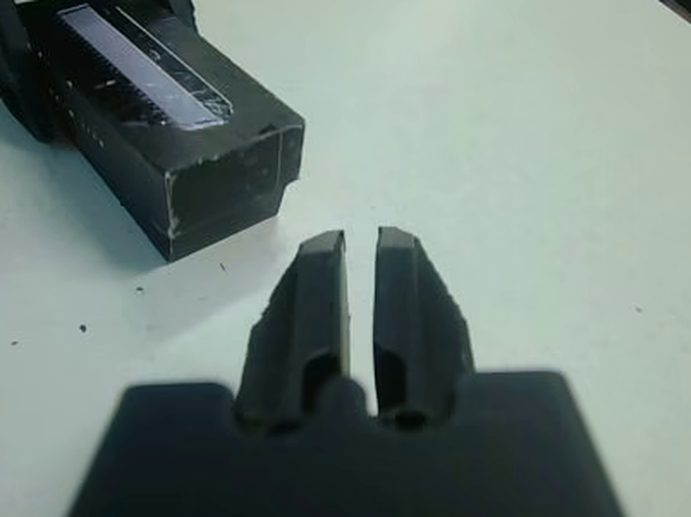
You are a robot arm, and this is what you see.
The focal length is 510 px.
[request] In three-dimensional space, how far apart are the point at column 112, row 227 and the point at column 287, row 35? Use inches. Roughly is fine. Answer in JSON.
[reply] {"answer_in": 6}
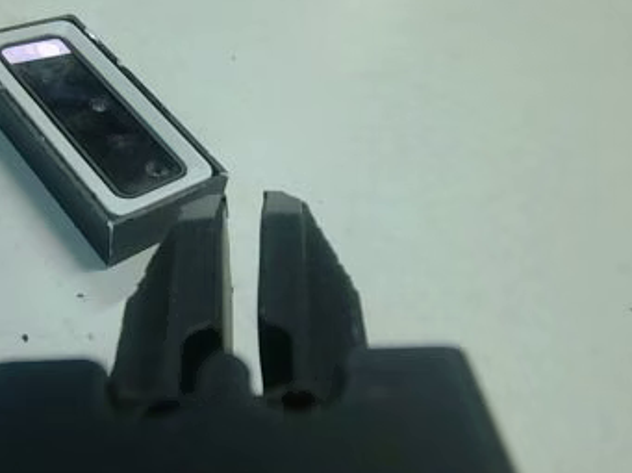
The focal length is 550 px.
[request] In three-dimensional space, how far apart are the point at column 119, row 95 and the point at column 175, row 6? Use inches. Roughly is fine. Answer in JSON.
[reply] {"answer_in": 4}
